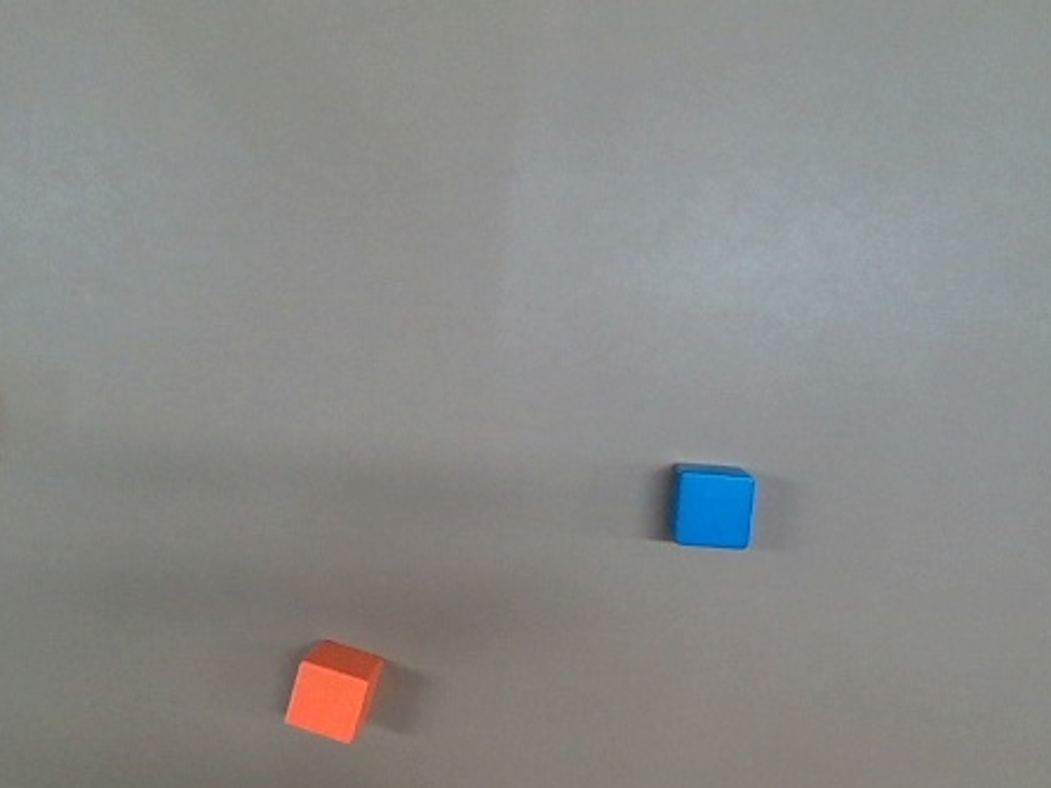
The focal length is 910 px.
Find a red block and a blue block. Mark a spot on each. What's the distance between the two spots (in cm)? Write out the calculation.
Red block: pixel (327, 704), depth ≈ 63.5 cm
Blue block: pixel (708, 495), depth ≈ 60.1 cm
Difference in the image plane ≈ 29.9 cm
Depth difference = 63.5 − 60.1 = 3.4 cm
Total distance = √(difference in the image plane² + depth difference²) = √(29.9² + 3.4²) = 30.1 cm
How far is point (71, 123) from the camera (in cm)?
61.0
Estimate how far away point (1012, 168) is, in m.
0.60
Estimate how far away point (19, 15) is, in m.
0.60
